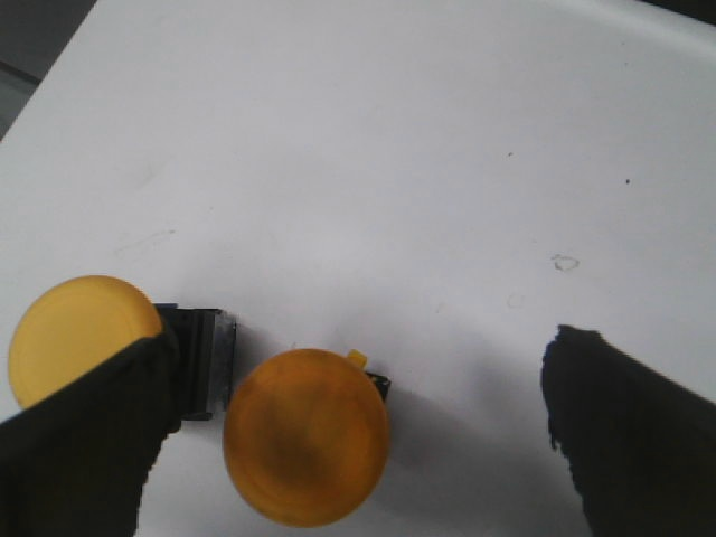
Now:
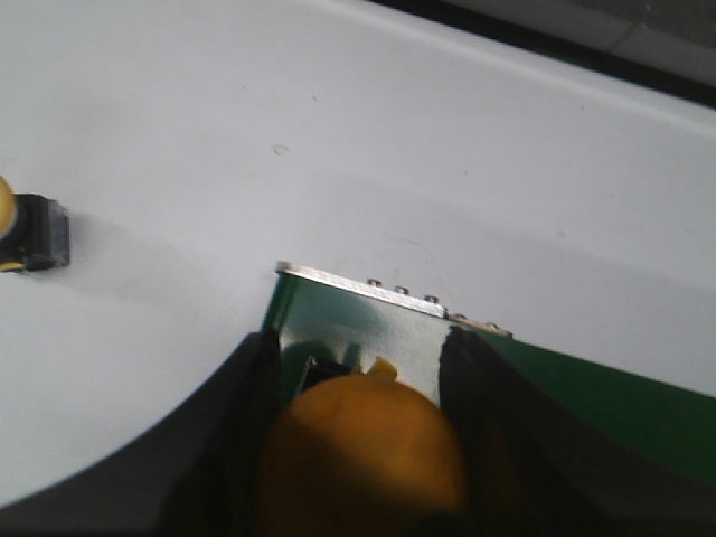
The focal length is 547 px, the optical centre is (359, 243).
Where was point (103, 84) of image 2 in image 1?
[310, 136]
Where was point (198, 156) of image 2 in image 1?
[433, 259]
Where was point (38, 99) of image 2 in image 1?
[221, 148]
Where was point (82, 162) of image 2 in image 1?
[266, 249]
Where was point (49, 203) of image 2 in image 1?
[215, 316]
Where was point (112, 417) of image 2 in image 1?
out of view
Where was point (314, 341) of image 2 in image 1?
out of view
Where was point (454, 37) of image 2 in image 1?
out of view
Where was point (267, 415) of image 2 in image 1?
on the gripper
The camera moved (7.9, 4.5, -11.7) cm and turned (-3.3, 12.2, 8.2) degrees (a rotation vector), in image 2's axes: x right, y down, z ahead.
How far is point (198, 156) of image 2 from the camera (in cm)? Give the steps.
Same point in image 1: (433, 259)
Lens distortion: small
Without the rotation = (433, 259) rotated by (3.3, -12.2, -8.2) degrees = (316, 225)
Shift in x = 316 - 198 = 118 px
Pixels from centre = 316 - 359 = -43 px
Depth = (focal length × move right - pixels from centre × move ahead) / shift = (547 × 7.9 - (-43) × (-11.7)) / 118 = (4321.3 - 503.1) / 118 = 3818.2 / 118 = 32.4 cm
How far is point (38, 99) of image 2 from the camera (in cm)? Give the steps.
Same point in image 1: (221, 148)
Lens distortion: small
Without the rotation = (221, 148) rotated by (3.3, -12.2, -8.2) degrees = (70, 137)
Shift in y = 137 - 99 = 38 px
Pixels from centre = 137 - 243 = -106 px
Depth = (focal length × move down - pixels from centre × move ahead) / shift = (547 × 4.5 - (-106) × (-11.7)) / 38 = (2461.5 - 1240.2) / 38 = 1221.3 / 38 = 32.1 cm
